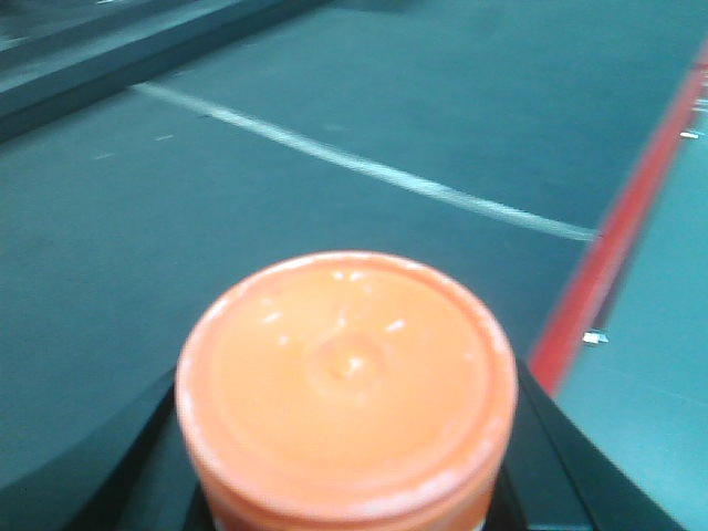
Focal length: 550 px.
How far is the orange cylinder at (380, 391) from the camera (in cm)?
8.5
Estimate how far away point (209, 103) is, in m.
0.986
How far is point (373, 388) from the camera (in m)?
0.087
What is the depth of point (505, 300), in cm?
58.0
